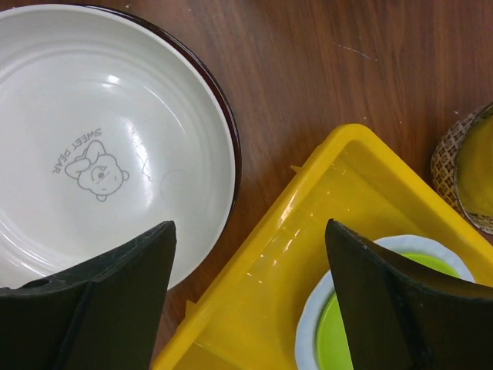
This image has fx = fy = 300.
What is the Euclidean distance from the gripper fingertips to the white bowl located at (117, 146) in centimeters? 12.4 centimetres, roughly.
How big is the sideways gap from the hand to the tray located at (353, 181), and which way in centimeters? From here, 9.5 centimetres to the right.
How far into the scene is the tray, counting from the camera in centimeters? Looks like 28.3 centimetres.
